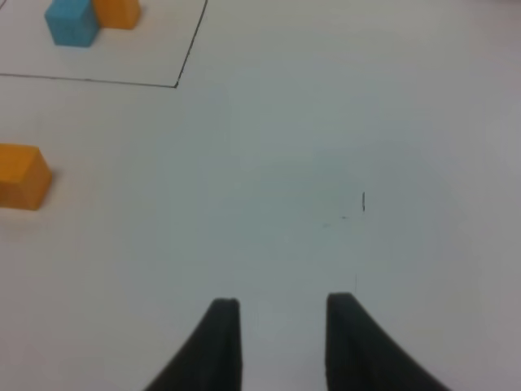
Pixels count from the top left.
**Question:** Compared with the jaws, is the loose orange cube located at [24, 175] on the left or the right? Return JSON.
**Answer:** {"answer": "left"}

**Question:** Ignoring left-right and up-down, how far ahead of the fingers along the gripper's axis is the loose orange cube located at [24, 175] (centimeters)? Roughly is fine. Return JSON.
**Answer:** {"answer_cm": 29}

